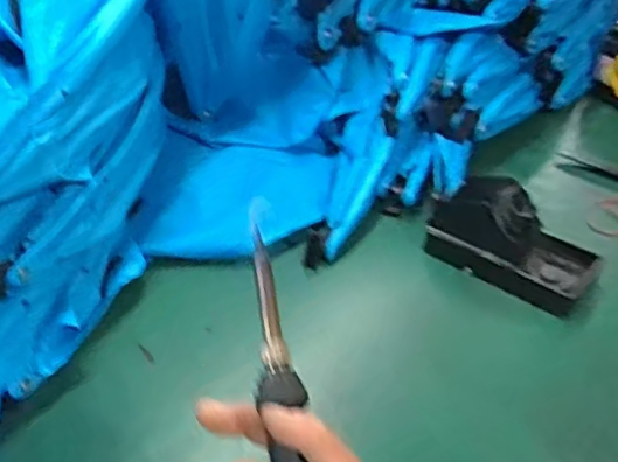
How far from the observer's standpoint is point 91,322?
1.913 feet

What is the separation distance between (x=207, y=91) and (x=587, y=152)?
44.8 centimetres

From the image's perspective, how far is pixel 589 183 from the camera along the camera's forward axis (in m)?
0.75

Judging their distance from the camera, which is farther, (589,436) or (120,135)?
(120,135)

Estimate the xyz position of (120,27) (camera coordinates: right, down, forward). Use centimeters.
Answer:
(-16.1, -16.7, 57.9)

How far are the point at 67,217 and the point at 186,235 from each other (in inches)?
6.56

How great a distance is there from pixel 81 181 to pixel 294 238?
8.58 inches

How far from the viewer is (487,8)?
0.75 meters

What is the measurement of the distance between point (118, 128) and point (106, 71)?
50mm

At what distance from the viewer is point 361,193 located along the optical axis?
69.5 cm

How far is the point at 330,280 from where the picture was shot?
0.66 metres

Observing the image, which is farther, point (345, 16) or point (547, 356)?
point (345, 16)

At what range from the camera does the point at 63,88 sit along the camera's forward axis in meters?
0.52

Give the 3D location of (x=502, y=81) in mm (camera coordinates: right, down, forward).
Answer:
(203, -152, 759)

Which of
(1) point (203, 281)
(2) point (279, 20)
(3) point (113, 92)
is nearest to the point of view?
(3) point (113, 92)

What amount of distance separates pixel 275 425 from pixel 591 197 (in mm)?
574

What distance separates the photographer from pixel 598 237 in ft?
2.25

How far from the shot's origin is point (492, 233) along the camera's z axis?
0.63m

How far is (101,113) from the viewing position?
568 mm

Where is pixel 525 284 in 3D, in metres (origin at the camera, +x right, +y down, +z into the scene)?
(0.201, 0.054, 0.633)

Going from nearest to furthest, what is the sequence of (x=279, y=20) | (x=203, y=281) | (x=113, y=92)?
1. (x=113, y=92)
2. (x=203, y=281)
3. (x=279, y=20)

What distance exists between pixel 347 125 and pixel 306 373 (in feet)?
0.97

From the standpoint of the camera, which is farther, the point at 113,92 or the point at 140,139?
the point at 140,139
